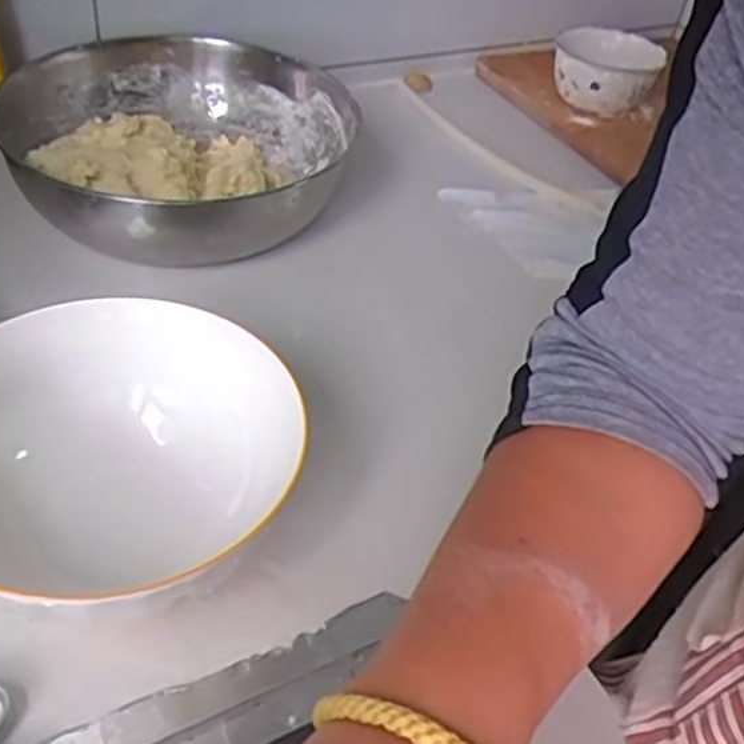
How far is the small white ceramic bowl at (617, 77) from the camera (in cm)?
89.6
